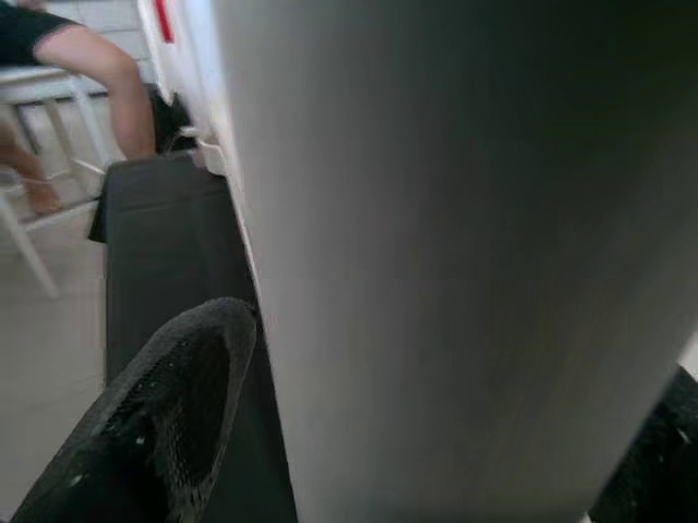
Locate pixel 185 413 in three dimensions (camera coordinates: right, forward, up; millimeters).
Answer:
(-24, 66, -23)

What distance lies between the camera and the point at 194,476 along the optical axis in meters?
0.068

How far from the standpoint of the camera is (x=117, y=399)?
63 mm

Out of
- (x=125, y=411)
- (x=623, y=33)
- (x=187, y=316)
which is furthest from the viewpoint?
(x=187, y=316)

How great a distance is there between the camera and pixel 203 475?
0.070 metres

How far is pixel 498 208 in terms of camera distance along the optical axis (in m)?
0.043

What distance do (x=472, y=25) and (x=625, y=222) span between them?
24 mm

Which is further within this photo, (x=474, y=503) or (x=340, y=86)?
(x=474, y=503)

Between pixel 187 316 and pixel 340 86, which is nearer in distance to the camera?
pixel 340 86

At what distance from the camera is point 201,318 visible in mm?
83

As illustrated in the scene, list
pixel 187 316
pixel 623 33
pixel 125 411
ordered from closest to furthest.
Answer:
pixel 623 33 → pixel 125 411 → pixel 187 316

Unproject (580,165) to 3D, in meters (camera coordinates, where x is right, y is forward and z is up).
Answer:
(0.021, 0.041, 0.009)

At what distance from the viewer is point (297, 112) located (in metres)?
0.045

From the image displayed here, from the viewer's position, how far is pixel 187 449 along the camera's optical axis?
6.5 cm

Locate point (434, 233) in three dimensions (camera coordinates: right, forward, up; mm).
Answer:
(9, 45, 3)

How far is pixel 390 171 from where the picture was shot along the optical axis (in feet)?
0.145

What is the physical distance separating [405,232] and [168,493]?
0.049 m

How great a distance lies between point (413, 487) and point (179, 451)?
0.034 m

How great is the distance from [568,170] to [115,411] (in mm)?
64

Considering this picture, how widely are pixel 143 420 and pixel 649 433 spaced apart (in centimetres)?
7.1

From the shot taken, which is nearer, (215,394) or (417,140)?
(417,140)

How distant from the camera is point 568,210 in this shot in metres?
0.043
